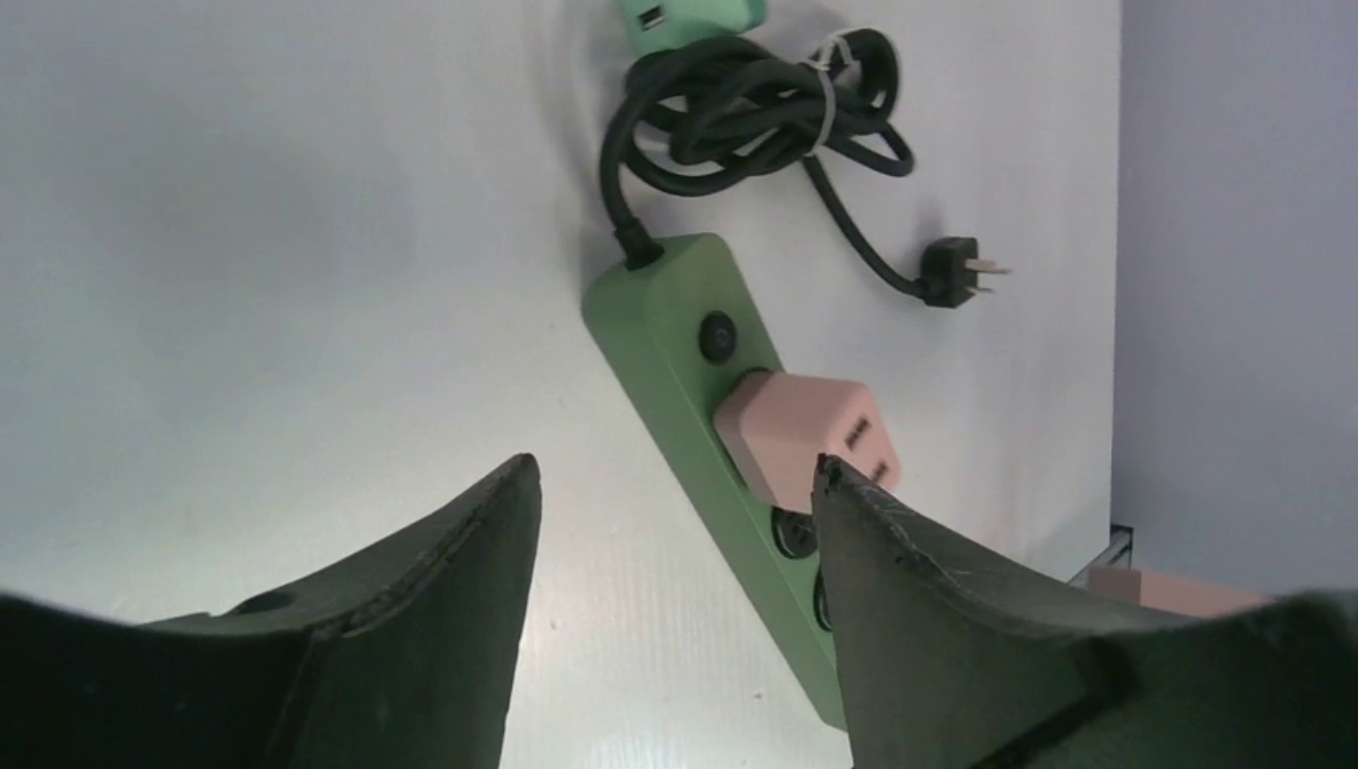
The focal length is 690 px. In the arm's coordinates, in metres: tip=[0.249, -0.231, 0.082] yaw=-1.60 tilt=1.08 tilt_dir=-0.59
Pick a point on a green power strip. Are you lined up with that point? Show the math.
Green power strip: at (652, 303)
Spot straight below the gripper: (501, 442)
Error right in the image ≈ 0.034 m
Error up in the image ≈ 0.040 m
Image right, in the arm's axes = (cos(yaw), sin(yaw)) = (cos(-1.60), sin(-1.60)) = (-0.029, -1.000)
Image up, in the arm's axes = (-sin(yaw), cos(yaw)) = (1.000, -0.029)
Move = error right × image right + error up × image up = 0.034 × (-0.029, -1.000) + 0.040 × (1.000, -0.029) = (0.039, -0.035) m
Target = tip + move = (0.249, -0.231) + (0.039, -0.035) = (0.288, -0.266) m
Length of the move = √(0.039² + (-0.035)²) = 0.052 m
Lined up (within 0.02 m)? 0.052 ≥ 0.02, so no
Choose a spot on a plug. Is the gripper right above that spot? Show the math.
Plug: at (955, 265)
Spot straight below the gripper: (501, 442)
Error right in the image ≈ 0.249 m
Error up in the image ≈ 0.071 m
Image right, in the arm's axes = (cos(yaw), sin(yaw)) = (cos(-1.60), sin(-1.60)) = (-0.029, -1.000)
Image up, in the arm's axes = (-sin(yaw), cos(yaw)) = (1.000, -0.029)
Move = error right × image right + error up × image up = 0.249 × (-0.029, -1.000) + 0.071 × (1.000, -0.029) = (0.064, -0.251) m
Target = tip + move = (0.249, -0.231) + (0.064, -0.251) = (0.313, -0.482) m
Length of the move = √(0.064² + (-0.251)²) = 0.259 m
Lined up (within 0.02 m)? 0.259 ≥ 0.02, so no
